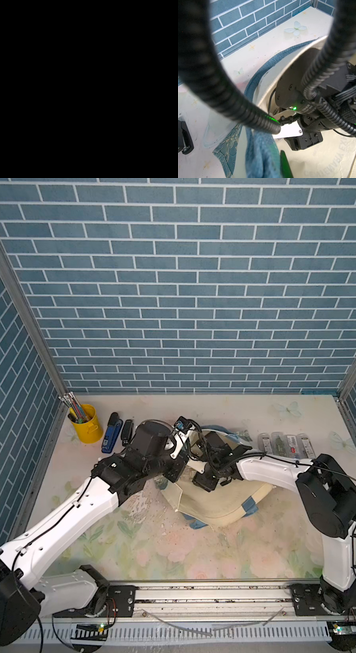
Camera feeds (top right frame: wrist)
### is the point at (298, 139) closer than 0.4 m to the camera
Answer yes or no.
yes

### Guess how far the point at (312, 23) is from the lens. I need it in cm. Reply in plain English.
The depth of the point at (312, 23) is 54.3 cm.

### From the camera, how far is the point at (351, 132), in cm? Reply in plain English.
Measured from the camera, the point at (351, 132) is 7.1 cm away.

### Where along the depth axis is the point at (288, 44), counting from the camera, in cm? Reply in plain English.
Along the camera's viewing axis, the point at (288, 44) is 48.8 cm out.

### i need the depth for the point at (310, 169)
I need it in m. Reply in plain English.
The point at (310, 169) is at a depth of 0.249 m.

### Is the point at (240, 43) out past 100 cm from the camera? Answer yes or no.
no

